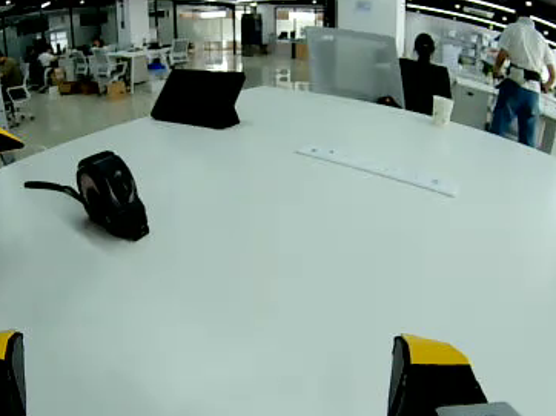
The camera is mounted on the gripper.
Query: Give me the range from the camera to pixel column 145, row 31.
A: 89.3 inches B: 45.7 inches C: 23.4 inches D: 174.3 inches
Result: D
Query: please estimate depth for pixel column 99, row 244
A: 24.8 inches B: 51.3 inches C: 5.8 inches D: 12.0 inches
Result: D
Query: which one closer to camera, pixel column 145, row 198 or pixel column 197, row 277?
A: pixel column 197, row 277 B: pixel column 145, row 198
Result: A
Query: Is the gap between the camera and pixel column 145, row 361 smaller than 3.5 inches?
A: Yes B: No
Result: B
Query: Pixel column 192, row 267 is how far from the camera?
A: 17.3 inches B: 7.9 inches C: 11.7 inches
Result: C
Query: What is the true 3D distance from pixel column 99, row 244 to pixel column 145, row 31?
A: 213.1 inches B: 676.0 inches C: 379.5 inches D: 1203.9 inches
Result: A
Query: Could you tell me how far apart pixel column 192, row 267 and pixel column 145, row 361 really are?
A: 2.2 inches B: 4.4 inches
Result: B
